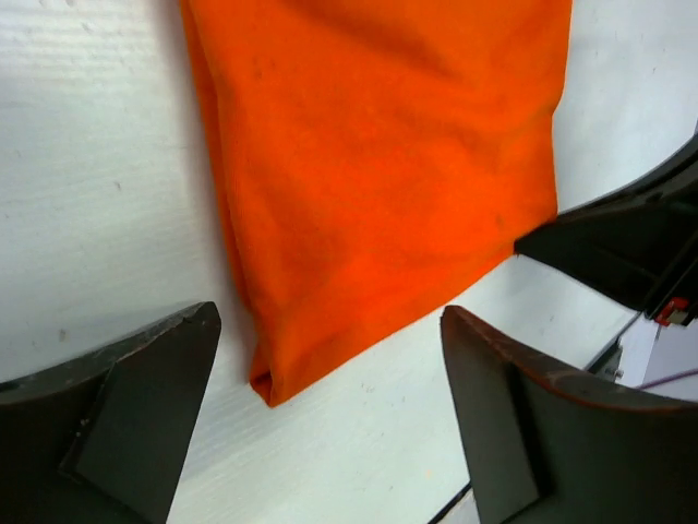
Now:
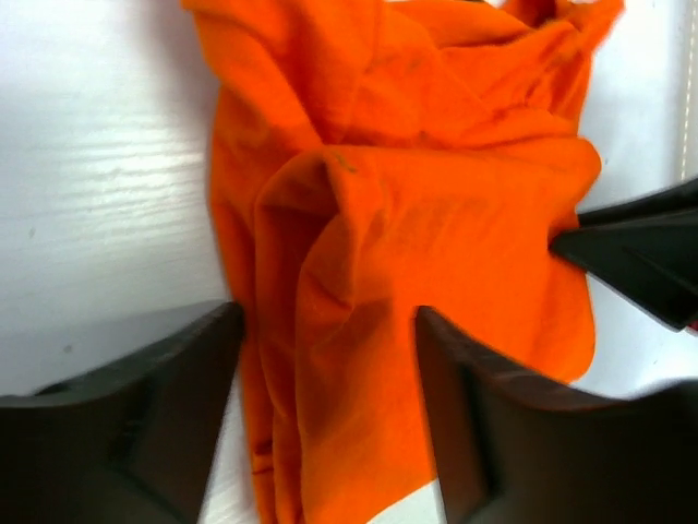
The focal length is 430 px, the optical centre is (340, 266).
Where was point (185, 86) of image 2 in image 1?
out of view
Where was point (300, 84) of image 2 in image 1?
out of view
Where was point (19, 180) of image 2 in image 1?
out of view
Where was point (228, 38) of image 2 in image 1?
out of view
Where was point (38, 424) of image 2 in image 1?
on the gripper
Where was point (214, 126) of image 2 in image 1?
out of view
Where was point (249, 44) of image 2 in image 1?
out of view
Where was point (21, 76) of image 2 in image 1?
out of view
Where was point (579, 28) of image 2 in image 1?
out of view
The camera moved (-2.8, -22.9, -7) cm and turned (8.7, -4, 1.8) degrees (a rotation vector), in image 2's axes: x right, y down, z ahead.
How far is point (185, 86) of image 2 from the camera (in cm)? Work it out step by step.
Same point in image 1: out of view, so can't triangulate
Estimated depth ~ 13.1 cm
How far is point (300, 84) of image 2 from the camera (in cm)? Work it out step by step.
Same point in image 1: out of view, so can't triangulate
Estimated depth ~ 12.1 cm
